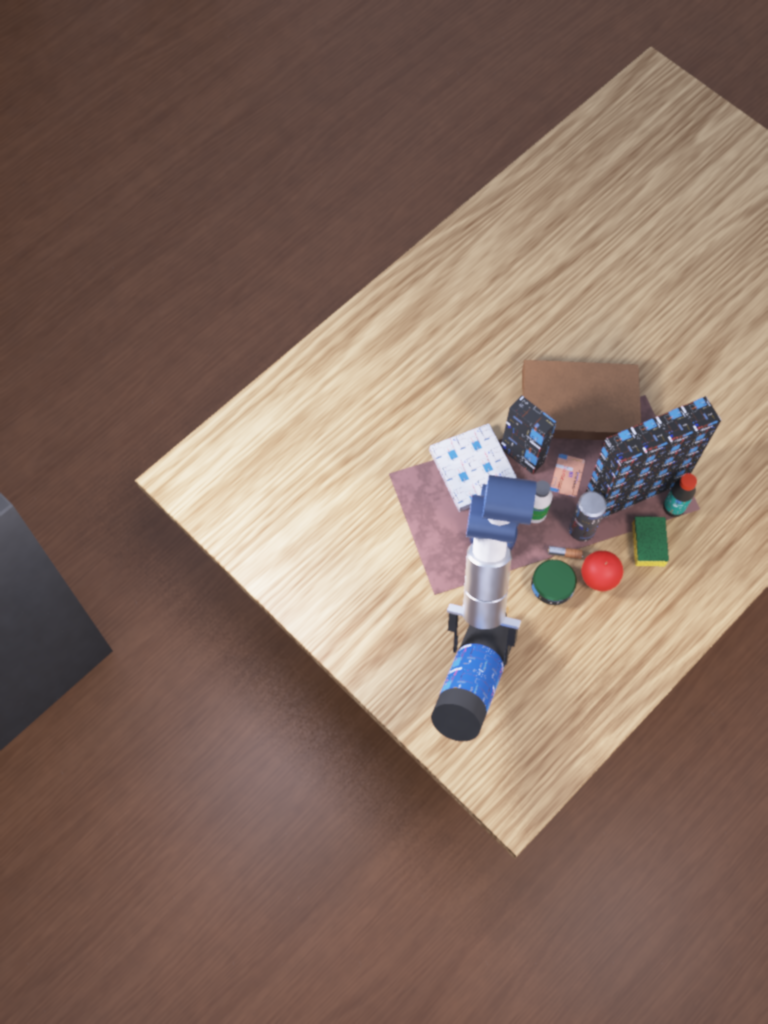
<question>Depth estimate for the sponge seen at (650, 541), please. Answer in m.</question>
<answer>Approx. 2.38 m</answer>
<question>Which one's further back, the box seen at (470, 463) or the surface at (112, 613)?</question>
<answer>The surface at (112, 613)</answer>
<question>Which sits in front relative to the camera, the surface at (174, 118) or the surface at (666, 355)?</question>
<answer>The surface at (666, 355)</answer>
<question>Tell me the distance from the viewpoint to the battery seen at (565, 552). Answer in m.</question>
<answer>Approx. 2.39 m</answer>
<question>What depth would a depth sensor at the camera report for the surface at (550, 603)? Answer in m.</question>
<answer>Approx. 2.35 m</answer>
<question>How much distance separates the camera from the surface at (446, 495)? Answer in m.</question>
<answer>Approx. 2.45 m</answer>
